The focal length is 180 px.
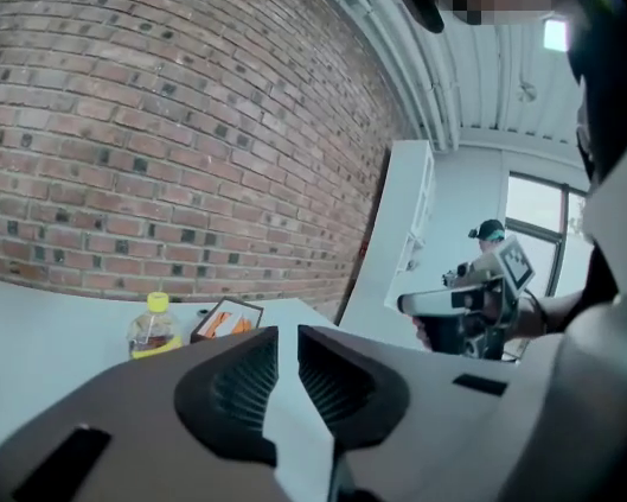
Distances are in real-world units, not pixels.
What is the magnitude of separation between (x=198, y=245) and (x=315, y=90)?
2.698ft

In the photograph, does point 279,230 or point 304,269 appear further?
point 304,269

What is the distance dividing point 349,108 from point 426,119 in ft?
4.365

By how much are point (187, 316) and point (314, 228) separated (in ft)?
2.198

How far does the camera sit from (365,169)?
1.099 metres

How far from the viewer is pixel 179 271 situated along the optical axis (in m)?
0.478

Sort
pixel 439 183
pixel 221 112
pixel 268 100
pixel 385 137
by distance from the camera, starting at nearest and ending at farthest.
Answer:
pixel 221 112, pixel 268 100, pixel 385 137, pixel 439 183

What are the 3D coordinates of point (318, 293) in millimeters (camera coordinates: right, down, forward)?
(32, 265, 1101)

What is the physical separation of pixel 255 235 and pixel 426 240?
2.091m

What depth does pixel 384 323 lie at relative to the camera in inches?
45.28

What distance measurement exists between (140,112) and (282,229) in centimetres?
64.1

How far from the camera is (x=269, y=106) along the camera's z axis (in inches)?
20.52

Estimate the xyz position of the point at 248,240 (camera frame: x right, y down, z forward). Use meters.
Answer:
(-0.243, -0.039, 0.638)

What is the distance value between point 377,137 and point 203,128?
114.8cm

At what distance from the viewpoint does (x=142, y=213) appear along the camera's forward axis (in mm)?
353

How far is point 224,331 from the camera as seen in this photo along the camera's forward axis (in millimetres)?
361

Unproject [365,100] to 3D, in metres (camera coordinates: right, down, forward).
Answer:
(0.361, -0.941, 0.913)

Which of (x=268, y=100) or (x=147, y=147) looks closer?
(x=147, y=147)

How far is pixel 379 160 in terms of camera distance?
1.213 metres

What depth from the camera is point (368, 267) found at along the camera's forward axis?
4.161 feet

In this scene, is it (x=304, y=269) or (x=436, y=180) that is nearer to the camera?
(x=304, y=269)

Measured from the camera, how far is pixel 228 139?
18.35 inches

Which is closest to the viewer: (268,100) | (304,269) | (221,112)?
(221,112)
